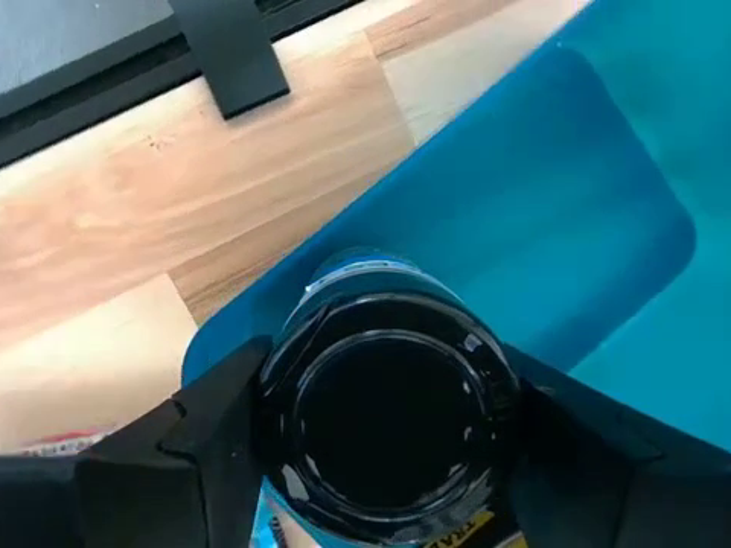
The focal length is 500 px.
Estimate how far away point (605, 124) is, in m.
0.189
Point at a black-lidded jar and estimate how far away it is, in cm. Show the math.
Location: (386, 417)
Edge pixels: (261, 385), (514, 414)
Size in pixels = √((514 - 261)² + (414 - 385)²) = 255 px
Real size ≈ 4.1 cm
Distance from the camera = focal length · real size / size in pixels = 500 · 4.1 / 255 = 8.0 cm
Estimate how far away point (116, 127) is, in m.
0.168
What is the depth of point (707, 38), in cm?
15.5
